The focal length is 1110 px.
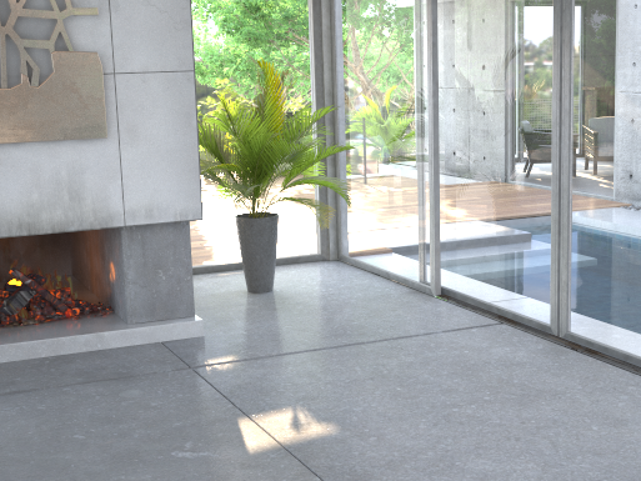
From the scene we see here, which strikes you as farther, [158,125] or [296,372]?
[158,125]

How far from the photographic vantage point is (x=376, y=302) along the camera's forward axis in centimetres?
809

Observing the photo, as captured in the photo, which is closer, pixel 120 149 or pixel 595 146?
pixel 595 146

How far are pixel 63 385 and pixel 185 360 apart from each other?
77 centimetres

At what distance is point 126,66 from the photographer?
270 inches

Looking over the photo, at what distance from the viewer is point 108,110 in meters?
6.84

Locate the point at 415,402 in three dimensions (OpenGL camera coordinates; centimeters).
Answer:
(49, -84, -572)

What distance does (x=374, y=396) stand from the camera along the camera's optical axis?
19.2 ft

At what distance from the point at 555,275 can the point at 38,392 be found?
319 centimetres

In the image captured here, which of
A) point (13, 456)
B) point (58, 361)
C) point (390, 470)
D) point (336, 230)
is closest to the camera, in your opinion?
point (390, 470)

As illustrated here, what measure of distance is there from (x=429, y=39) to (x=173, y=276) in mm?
2509

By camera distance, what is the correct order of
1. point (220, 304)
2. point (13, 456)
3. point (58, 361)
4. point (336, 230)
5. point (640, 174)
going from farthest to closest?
point (336, 230) > point (220, 304) > point (58, 361) > point (640, 174) > point (13, 456)

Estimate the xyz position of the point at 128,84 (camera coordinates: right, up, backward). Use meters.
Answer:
(-1.18, 0.95, -6.87)

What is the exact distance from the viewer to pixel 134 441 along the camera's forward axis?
5.28 metres

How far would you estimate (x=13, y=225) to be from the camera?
6.72m

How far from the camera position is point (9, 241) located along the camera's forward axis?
876 cm

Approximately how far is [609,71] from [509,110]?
1073 mm

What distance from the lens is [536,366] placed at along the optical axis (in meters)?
6.30

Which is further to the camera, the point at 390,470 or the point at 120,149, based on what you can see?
the point at 120,149

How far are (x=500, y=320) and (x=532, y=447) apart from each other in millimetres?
2445

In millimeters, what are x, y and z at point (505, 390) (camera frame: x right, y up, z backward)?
(989, -802, -5876)

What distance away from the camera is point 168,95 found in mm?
6972

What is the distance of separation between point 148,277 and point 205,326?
1.91 feet
